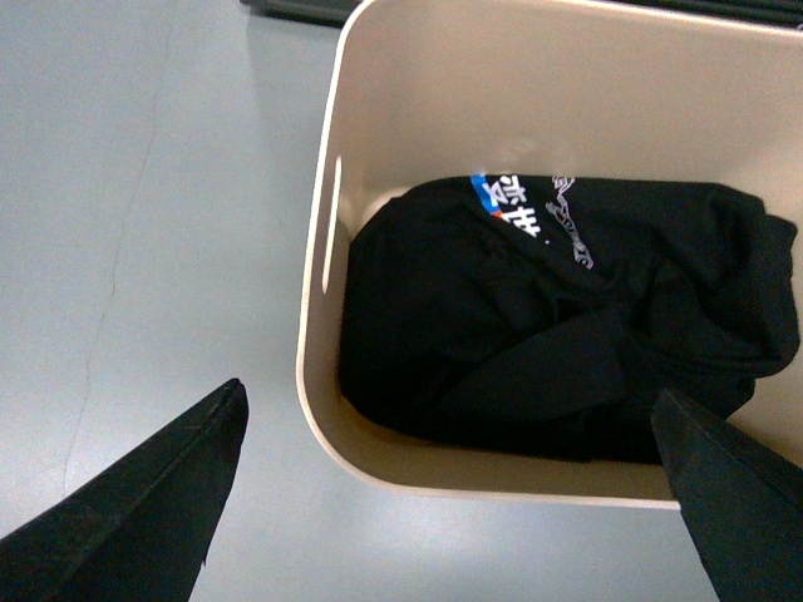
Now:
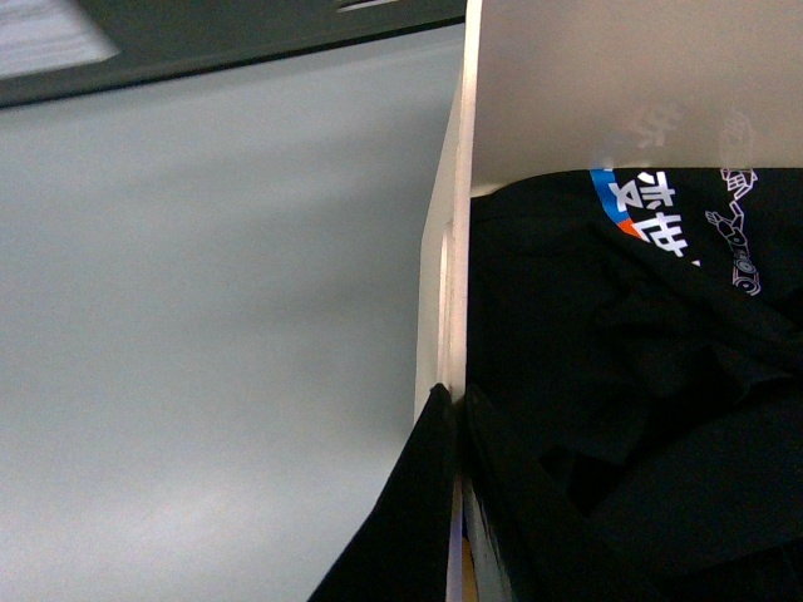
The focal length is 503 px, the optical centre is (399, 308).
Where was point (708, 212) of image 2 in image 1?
[547, 204]
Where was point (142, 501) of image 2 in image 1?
[96, 455]
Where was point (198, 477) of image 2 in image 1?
[147, 433]
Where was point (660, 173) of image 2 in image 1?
[514, 176]
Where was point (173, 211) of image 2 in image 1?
[132, 214]
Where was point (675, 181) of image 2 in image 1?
[524, 181]
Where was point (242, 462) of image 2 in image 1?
hidden
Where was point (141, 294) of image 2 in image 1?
[102, 281]
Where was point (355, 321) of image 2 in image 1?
[285, 300]
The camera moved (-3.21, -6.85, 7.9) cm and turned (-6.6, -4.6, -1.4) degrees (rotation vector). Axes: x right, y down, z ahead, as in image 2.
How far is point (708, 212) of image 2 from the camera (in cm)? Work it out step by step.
Same point in image 1: (547, 204)
Lens distortion: small
Corrected for the turn = (547, 204) rotated by (6.6, 4.6, 1.4) degrees = (601, 142)
Parallax in x = 601 − 708 = -107 px
Pixels from centre = 601 − 399 = 202 px
Depth = (focal length × move right − pixels from centre × move ahead) / parallax = (503 × (-3.21) − 202 × 7.9) / (-107) = (-1614.63 − 1595.8) / (-107) = -3210.43 / (-107) = 30.0 cm
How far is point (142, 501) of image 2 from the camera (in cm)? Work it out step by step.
Same point in image 1: (96, 455)
Lens distortion: small
Corrected for the turn = (96, 455) rotated by (6.6, 4.6, 1.4) degrees = (153, 383)
Parallax in y = 383 − 501 = -118 px
Pixels from centre = 383 − 308 = 75 px
Depth = (focal length × move down − pixels from centre × move ahead) / parallax = (503 × (-6.85) − 75 × 7.9) / (-118) = (-3445.55 − 592.5) / (-118) = -4038.05 / (-118) = 34.2 cm
